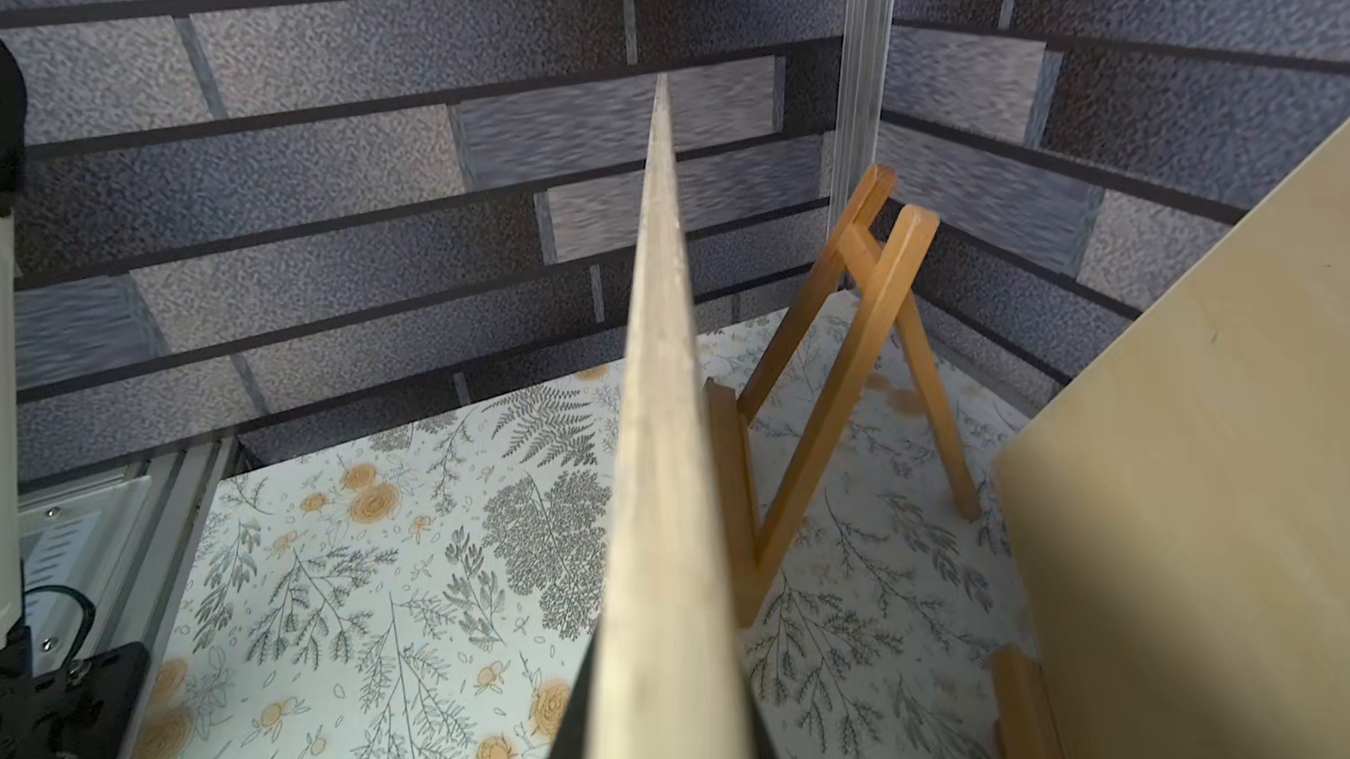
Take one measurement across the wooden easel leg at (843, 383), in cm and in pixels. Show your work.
Real span ≈ 23.1 cm
Endpoints: (755, 571), (925, 212)
Span in pixels = √((925 − 755)² + (571 − 212)²) = 397 px
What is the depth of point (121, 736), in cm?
34.9
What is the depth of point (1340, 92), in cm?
35.4
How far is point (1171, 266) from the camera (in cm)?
45.6
